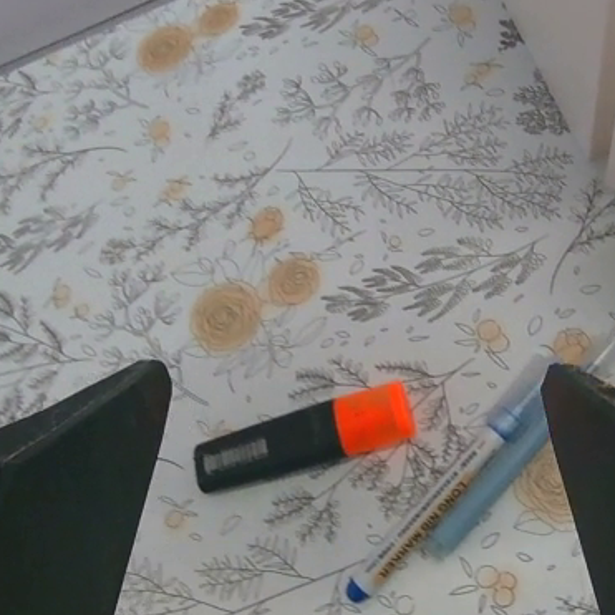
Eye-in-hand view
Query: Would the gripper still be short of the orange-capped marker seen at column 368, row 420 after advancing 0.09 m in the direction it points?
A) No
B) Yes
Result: A) No
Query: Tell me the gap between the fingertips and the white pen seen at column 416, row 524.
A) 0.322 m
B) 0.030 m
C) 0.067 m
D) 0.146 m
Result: D) 0.146 m
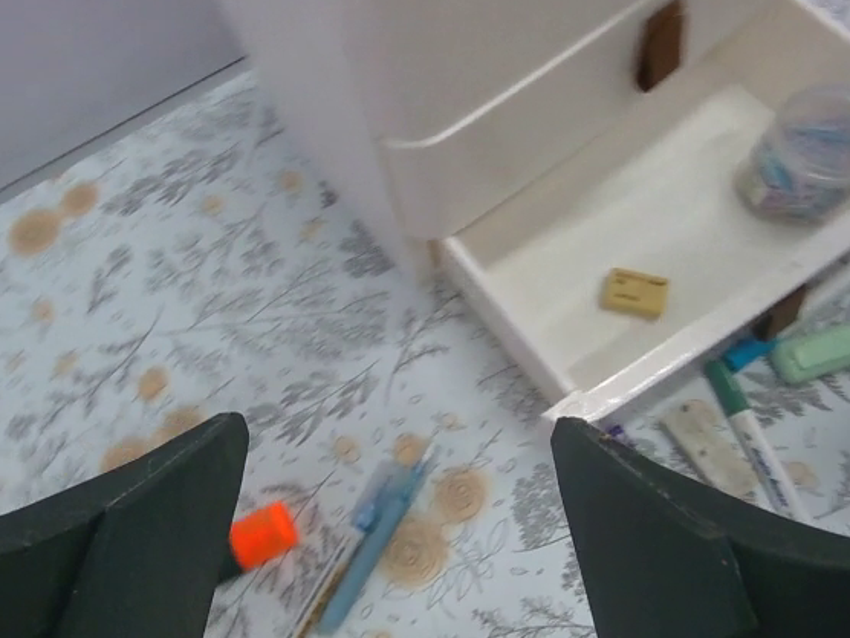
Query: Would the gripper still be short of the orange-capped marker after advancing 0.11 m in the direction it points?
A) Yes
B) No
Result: B) No
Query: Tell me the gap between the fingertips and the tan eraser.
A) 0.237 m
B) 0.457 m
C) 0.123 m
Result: A) 0.237 m
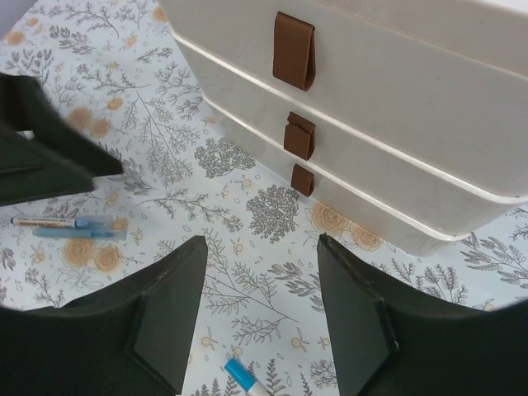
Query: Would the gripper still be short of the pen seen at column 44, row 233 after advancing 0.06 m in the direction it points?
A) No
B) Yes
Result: B) Yes
